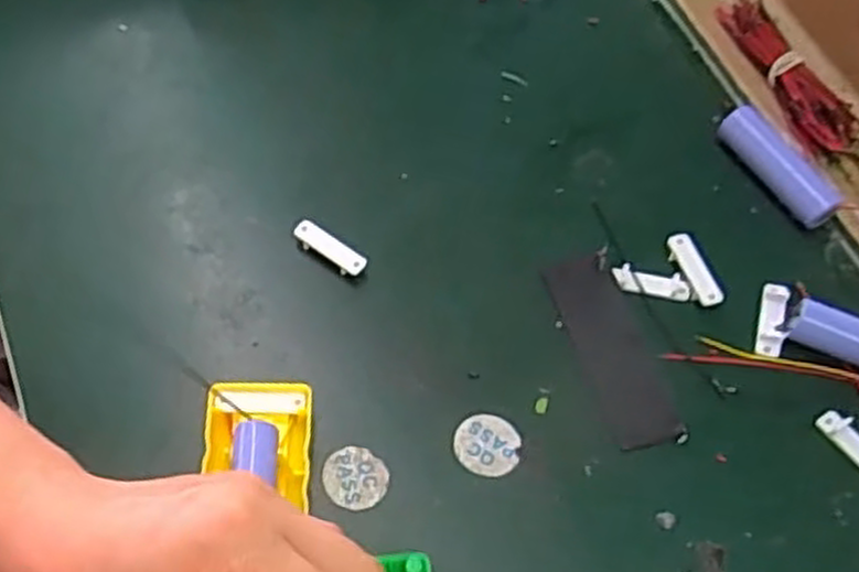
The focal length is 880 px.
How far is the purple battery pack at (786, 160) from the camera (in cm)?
40.9
